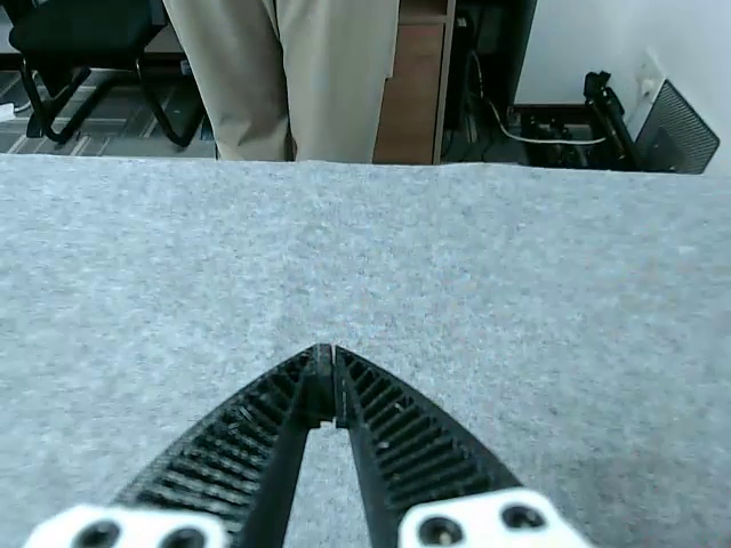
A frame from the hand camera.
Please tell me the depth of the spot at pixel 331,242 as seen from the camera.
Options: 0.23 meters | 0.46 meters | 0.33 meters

0.46 meters

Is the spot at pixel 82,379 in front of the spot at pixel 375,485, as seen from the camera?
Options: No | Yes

No

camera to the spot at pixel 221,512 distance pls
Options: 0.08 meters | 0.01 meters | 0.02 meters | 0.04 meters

0.08 meters

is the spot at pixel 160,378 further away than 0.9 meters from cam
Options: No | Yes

No

